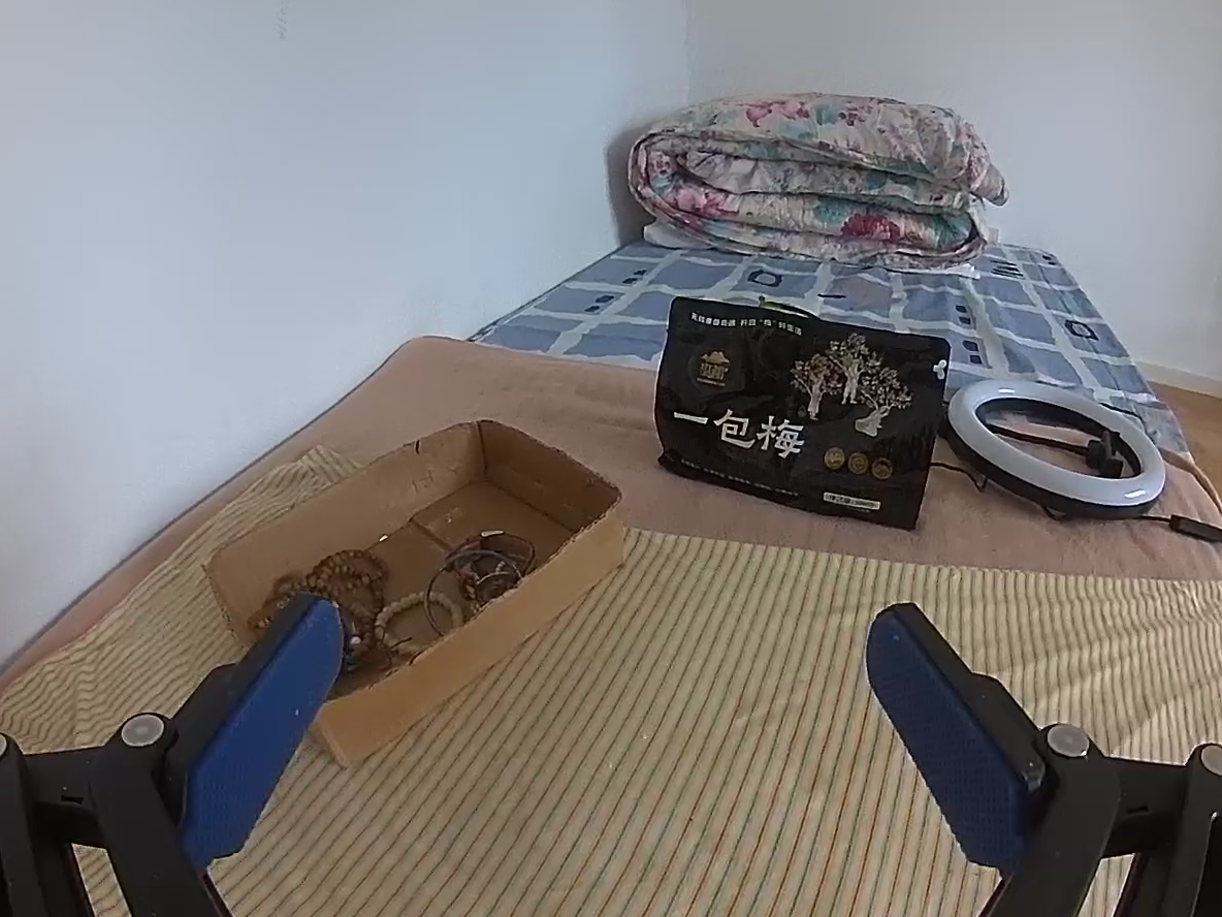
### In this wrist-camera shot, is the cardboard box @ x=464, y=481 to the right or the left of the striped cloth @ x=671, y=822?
Left.

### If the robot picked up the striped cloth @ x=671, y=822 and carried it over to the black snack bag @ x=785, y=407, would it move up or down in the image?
Up.

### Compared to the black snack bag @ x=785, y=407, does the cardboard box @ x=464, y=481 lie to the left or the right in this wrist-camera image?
Left.

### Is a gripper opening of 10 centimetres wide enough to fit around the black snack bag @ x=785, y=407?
No.

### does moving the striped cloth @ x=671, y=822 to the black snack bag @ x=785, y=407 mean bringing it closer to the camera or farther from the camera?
Farther.

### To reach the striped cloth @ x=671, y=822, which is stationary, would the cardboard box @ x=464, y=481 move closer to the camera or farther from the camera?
Closer.

